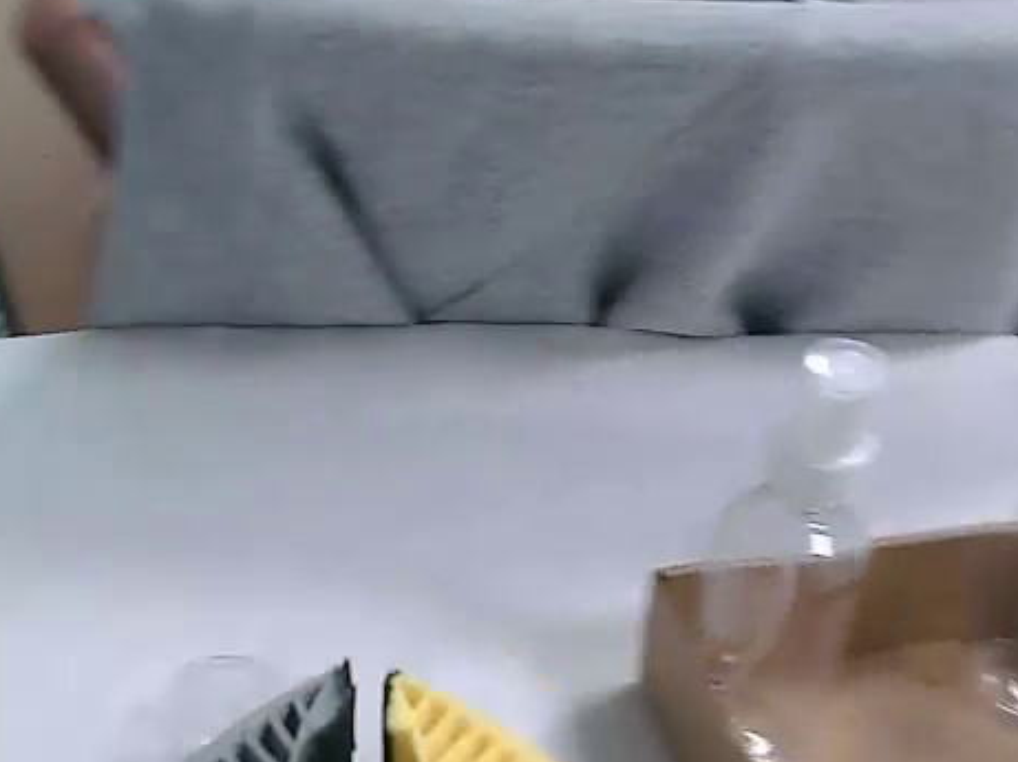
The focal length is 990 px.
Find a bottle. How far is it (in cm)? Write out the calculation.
Location: (791, 551)
Opposite edges: (716, 529), (865, 571)
Span in pixels = sqrt((865 - 716)^2 + (571 - 529)^2) = 155 px
True span: about 4.0 cm
Depth = focal length * true span / span in pixels = 990 * 4.0 / 155 = 25.5 cm
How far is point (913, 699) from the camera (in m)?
0.322
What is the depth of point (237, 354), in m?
0.453
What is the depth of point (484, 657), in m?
0.340
